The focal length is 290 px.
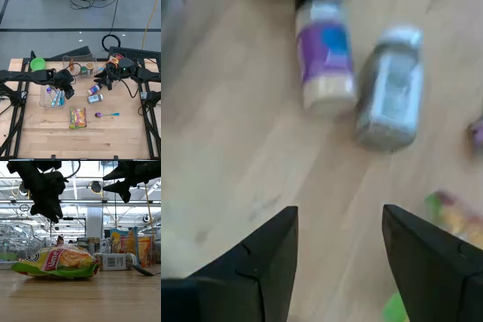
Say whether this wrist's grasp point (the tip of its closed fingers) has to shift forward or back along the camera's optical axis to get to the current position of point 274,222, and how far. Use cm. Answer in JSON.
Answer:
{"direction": "back", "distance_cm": 2.1}

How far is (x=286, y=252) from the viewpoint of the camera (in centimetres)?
8.0

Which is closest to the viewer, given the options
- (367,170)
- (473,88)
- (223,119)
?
(223,119)

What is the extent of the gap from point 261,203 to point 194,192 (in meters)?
0.05

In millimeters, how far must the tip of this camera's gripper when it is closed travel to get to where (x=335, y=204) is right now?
149

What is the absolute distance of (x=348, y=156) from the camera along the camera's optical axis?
27.1cm

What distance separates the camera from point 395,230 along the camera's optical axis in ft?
0.30

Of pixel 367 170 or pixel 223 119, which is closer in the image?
pixel 223 119

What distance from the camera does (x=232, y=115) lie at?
25.1 centimetres

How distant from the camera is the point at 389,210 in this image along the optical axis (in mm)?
103

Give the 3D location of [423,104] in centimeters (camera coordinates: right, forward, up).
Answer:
(10.6, 30.7, 5.9)

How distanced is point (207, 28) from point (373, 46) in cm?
16.6

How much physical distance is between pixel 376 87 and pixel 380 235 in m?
0.13

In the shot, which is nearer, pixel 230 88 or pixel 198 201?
pixel 198 201

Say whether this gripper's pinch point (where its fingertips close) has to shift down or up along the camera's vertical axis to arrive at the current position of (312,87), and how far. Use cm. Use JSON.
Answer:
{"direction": "up", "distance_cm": 8.1}

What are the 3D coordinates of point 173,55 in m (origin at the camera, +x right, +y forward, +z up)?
(-0.131, 0.250, 0.093)

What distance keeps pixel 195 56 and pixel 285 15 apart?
98 mm

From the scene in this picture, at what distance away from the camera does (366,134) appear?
0.824 ft

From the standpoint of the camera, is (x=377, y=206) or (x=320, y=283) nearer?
(x=320, y=283)

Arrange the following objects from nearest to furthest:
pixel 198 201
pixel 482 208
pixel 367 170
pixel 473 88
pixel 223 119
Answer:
1. pixel 198 201
2. pixel 223 119
3. pixel 367 170
4. pixel 482 208
5. pixel 473 88

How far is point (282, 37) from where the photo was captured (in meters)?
0.28

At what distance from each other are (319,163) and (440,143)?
131mm

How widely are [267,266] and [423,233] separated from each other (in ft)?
0.14

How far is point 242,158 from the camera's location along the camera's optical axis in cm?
24.5

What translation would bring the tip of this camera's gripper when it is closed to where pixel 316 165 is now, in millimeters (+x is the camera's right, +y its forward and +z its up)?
(-12, 151, 17)

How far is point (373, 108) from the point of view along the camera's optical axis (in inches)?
9.56

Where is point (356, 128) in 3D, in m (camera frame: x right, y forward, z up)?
(0.032, 0.272, 0.030)
